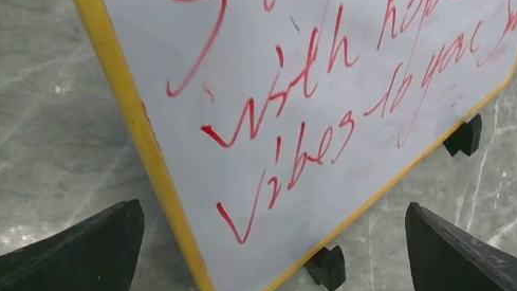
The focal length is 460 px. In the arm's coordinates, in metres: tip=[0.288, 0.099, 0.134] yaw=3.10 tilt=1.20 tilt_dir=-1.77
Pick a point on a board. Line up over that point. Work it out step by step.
Board: at (310, 28)
Going straight down, the gripper lands at: (237, 229)
Gap right in the picture ≈ 0.008 m
Gap up in the picture ≈ 0.065 m
Picture right, in the arm's axes = (cos(yaw), sin(yaw)) = (cos(3.10), sin(3.10)) = (-0.999, 0.042)
Picture up, in the arm's axes = (-sin(yaw), cos(yaw)) = (-0.042, -0.999)
Move = gap right · picture right + gap up · picture up = 0.008 · (-0.999, 0.042) + 0.065 · (-0.042, -0.999) = (-0.011, -0.065) m
Target = tip + move = (0.288, 0.099) + (-0.011, -0.065) = (0.277, 0.034) m
Length of the move = √((-0.011)² + (-0.065)²) = 0.066 m
Lined up before moving (within 0.02 m)? 0.066 ≥ 0.02, so no
